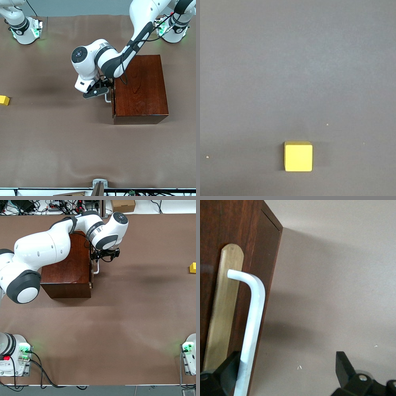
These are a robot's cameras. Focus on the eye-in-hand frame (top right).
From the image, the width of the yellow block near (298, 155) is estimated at 5.4 cm.
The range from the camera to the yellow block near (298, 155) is 57.2 cm.
